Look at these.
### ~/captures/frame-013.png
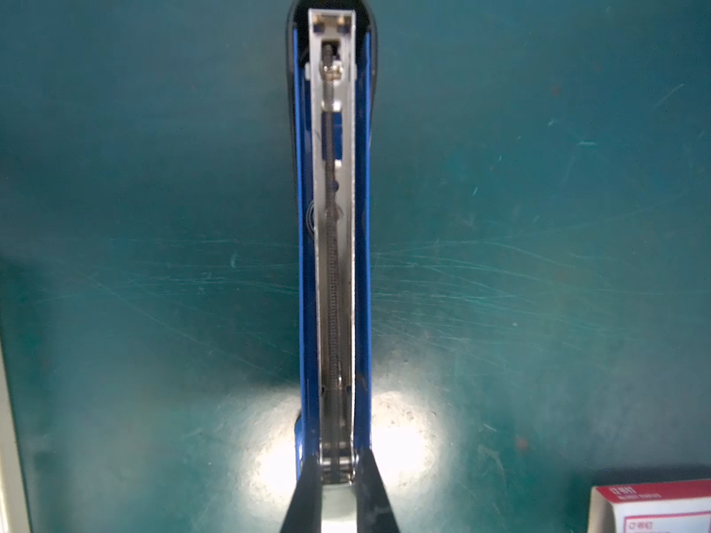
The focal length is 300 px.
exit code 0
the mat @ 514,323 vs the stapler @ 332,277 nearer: stapler
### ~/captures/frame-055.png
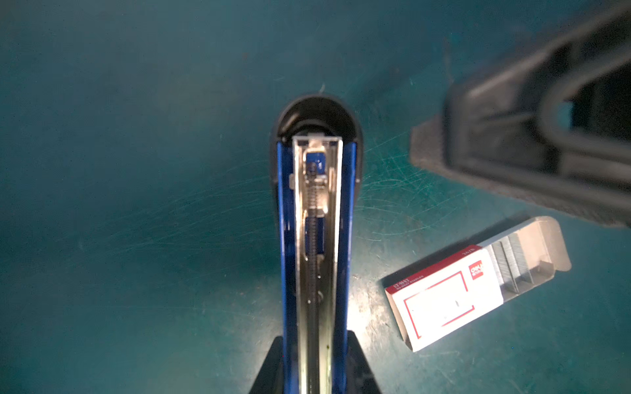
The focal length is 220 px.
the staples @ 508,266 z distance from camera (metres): 0.151
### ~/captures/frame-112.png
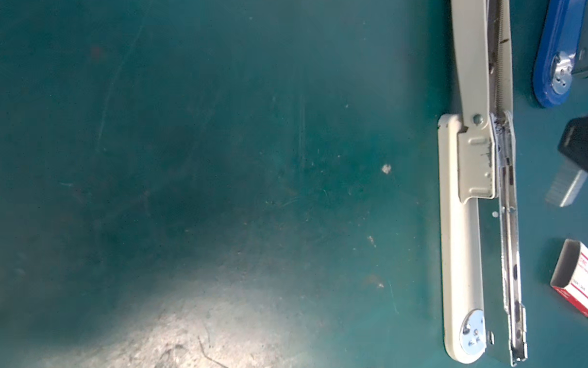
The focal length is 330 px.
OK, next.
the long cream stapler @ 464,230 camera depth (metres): 0.201
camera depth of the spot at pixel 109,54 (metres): 0.125
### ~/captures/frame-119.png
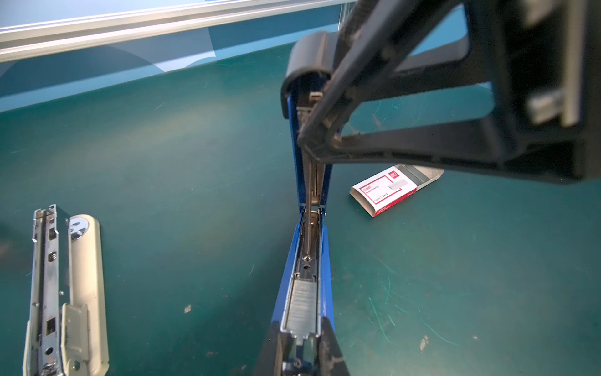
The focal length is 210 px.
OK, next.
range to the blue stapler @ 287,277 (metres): 0.094
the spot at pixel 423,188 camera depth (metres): 0.251
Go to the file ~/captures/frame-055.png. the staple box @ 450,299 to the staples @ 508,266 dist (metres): 0.051
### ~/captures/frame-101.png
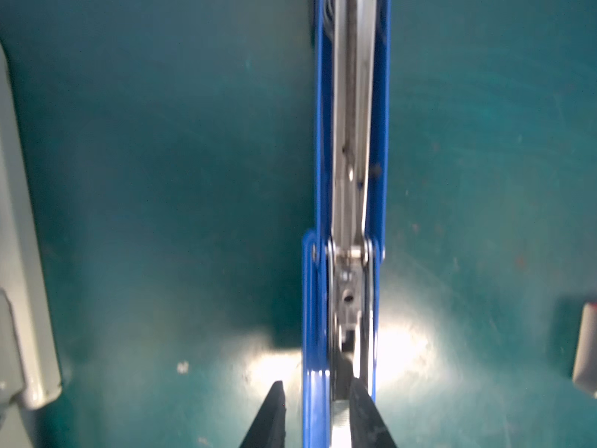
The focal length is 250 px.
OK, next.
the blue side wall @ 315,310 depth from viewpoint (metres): 0.098
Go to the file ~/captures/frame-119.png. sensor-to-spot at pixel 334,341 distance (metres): 0.068
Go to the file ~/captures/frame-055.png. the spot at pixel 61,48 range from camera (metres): 0.122
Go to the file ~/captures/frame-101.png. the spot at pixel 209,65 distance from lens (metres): 0.110
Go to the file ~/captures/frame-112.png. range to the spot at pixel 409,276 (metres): 0.199
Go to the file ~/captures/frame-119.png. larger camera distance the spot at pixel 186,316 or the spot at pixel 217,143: spot at pixel 217,143
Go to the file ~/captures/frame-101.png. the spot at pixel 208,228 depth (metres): 0.114
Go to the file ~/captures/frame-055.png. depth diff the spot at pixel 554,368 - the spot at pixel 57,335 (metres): 0.033
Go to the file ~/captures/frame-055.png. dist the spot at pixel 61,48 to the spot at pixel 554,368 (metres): 0.373
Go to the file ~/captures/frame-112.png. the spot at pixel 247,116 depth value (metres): 0.150
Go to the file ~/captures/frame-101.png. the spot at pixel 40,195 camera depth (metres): 0.115
